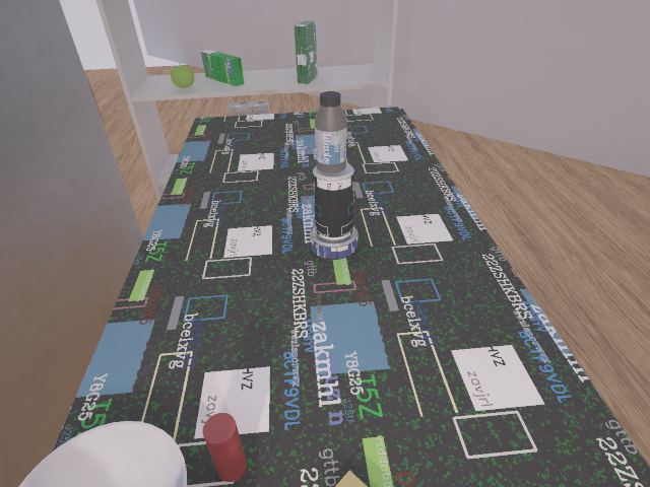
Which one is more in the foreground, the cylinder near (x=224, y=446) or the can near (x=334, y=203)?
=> The cylinder.
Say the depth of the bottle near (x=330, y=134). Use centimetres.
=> ~61.4 centimeters.
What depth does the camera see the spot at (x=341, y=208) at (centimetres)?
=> ~67.5 centimeters.
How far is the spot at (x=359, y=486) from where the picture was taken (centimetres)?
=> ~41.0 centimeters.
